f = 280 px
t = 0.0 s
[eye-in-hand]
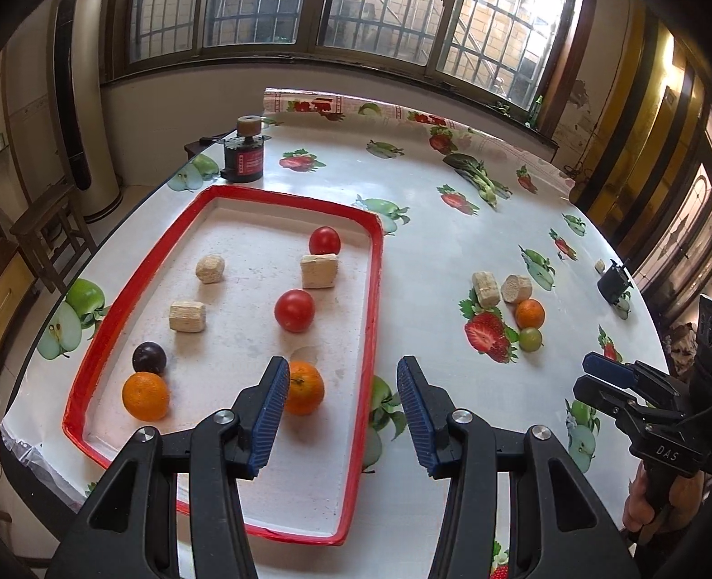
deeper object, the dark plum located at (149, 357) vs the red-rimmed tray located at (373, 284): The red-rimmed tray
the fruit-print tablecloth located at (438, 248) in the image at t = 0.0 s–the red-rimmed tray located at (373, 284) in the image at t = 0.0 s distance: 13.4 cm
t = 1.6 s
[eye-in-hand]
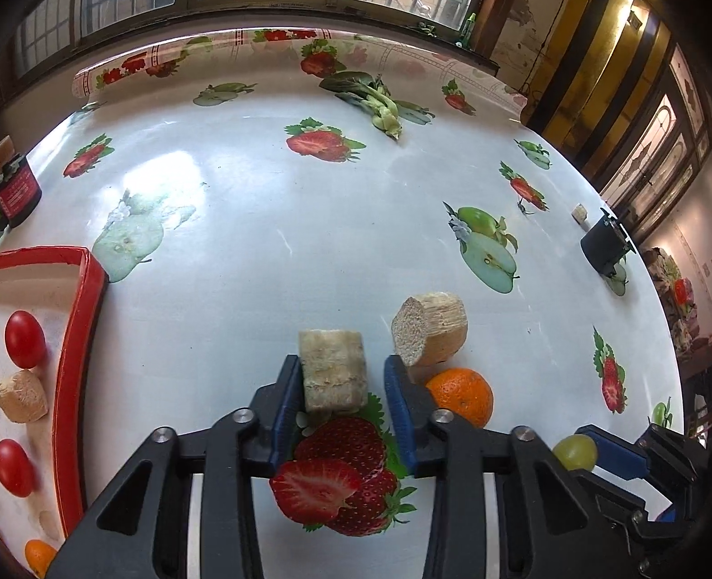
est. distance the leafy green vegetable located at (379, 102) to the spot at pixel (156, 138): 25.7 cm
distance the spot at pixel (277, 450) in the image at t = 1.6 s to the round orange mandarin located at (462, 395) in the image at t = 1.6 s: 8.0 cm
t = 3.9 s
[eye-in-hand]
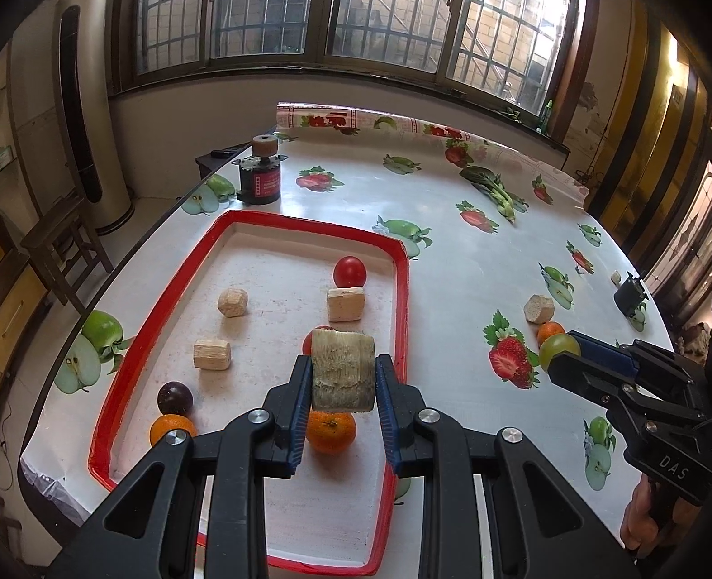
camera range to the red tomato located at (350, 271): 25.3 cm
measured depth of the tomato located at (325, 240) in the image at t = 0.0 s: 25.6 cm
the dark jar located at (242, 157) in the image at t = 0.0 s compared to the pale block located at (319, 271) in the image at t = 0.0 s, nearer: The pale block
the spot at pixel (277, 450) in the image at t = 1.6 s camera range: 7.0 cm
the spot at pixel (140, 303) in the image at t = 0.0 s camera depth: 19.1 cm
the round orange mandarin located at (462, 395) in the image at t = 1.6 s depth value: 10.9 cm
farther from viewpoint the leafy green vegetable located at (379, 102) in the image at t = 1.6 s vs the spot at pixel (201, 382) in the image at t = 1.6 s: The leafy green vegetable located at (379, 102) in the image at t = 1.6 s
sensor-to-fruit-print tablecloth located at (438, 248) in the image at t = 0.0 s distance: 33.5 cm
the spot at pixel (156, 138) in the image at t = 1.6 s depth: 20.1 cm
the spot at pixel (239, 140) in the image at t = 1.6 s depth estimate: 21.6 cm
